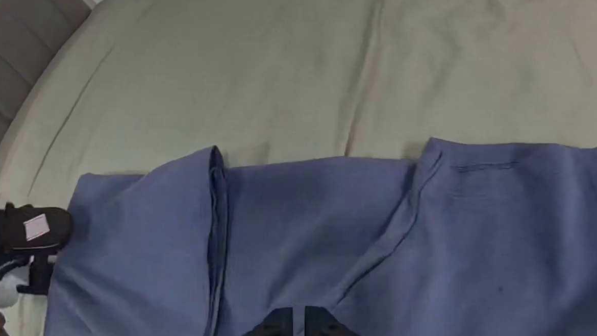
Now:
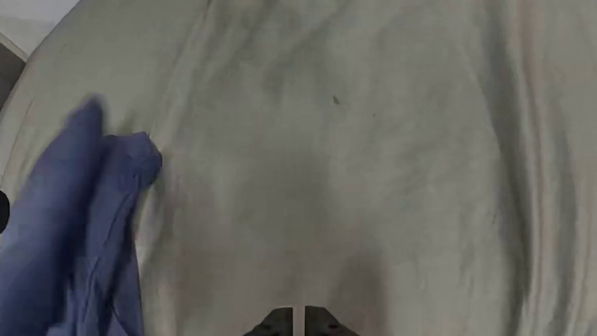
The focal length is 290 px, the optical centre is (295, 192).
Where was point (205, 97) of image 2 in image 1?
[400, 127]
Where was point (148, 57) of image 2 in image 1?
[302, 53]
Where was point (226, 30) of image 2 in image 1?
[408, 58]
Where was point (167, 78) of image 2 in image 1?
[340, 87]
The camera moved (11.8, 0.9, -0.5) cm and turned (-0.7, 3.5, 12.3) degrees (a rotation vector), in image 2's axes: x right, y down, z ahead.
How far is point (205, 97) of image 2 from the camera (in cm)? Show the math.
In image 1: (400, 127)
Lens distortion: too large to triangulate
Depth by eye ≈ 20.2 cm
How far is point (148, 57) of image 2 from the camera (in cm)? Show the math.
In image 1: (302, 53)
Lens distortion: too large to triangulate
Depth by eye ≈ 26.1 cm
